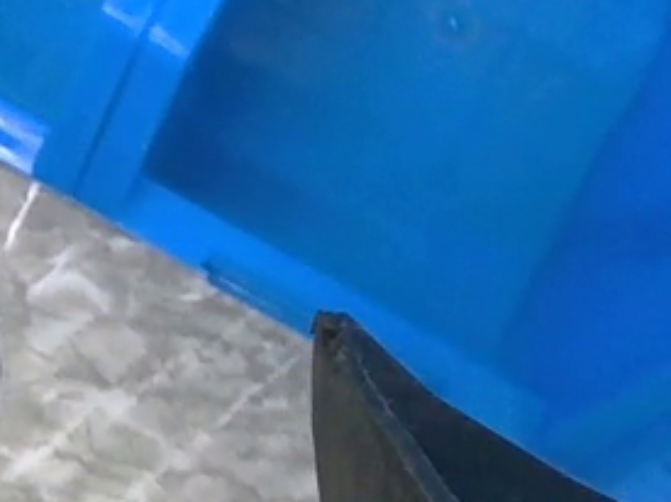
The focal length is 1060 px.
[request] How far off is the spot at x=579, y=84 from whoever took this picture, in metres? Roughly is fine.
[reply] 0.36 m.
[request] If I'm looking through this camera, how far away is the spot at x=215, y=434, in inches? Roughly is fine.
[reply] 13 in.
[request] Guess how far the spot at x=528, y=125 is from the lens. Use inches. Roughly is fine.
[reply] 14 in.
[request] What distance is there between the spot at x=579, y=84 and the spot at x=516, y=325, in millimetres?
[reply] 83 mm.
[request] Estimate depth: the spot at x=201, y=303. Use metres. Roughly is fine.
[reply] 0.34 m.
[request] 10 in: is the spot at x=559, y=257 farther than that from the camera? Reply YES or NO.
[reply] YES.
